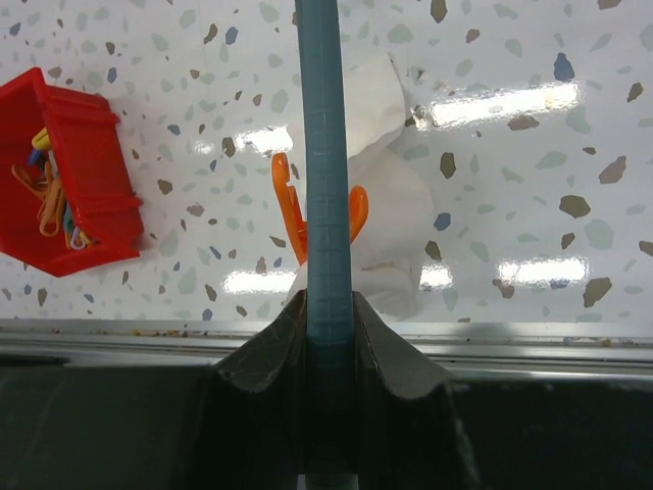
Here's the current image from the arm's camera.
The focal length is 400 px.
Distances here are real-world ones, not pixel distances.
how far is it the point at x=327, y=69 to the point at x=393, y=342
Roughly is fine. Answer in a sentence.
The distance from the point at x=327, y=69 to the point at x=393, y=342 is 8 centimeters.
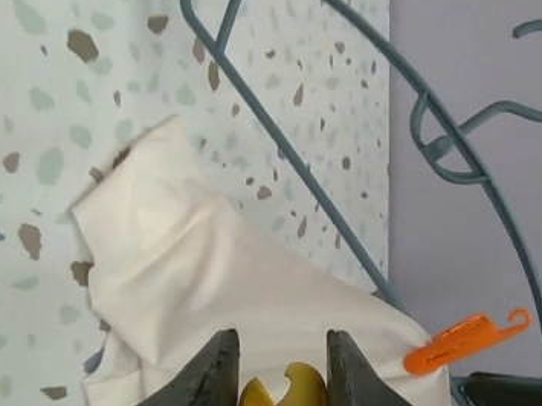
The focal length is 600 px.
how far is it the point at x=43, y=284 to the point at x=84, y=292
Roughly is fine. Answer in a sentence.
The distance from the point at x=43, y=284 to the point at x=84, y=292 is 3 centimeters.
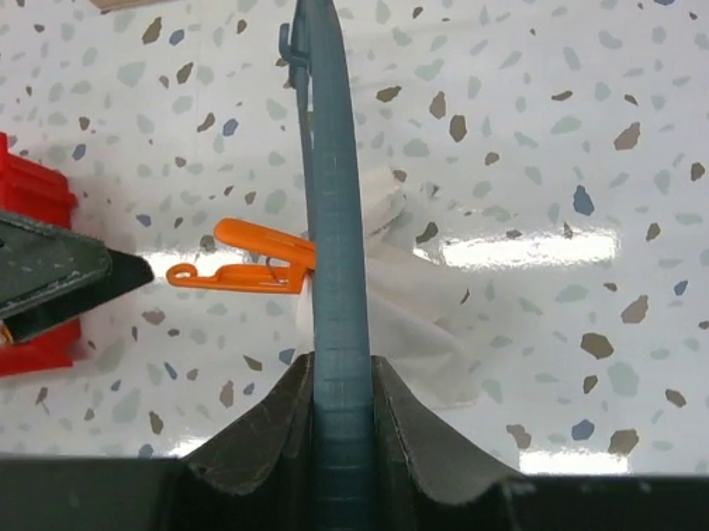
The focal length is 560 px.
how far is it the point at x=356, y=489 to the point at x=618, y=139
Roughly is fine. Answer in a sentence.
The distance from the point at x=356, y=489 to the point at x=618, y=139 is 37 centimeters.
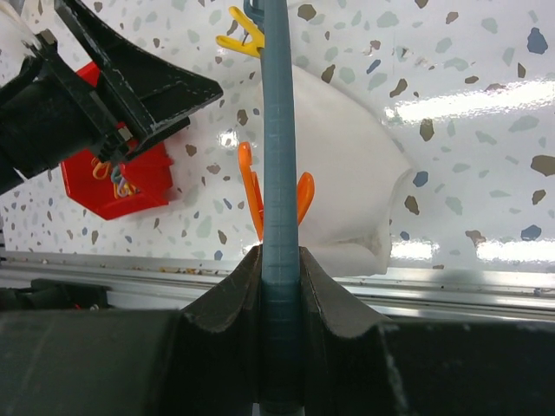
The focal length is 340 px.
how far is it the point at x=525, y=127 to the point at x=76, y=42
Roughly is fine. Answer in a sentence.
The distance from the point at x=525, y=127 to the point at x=76, y=42 is 60 centimeters.
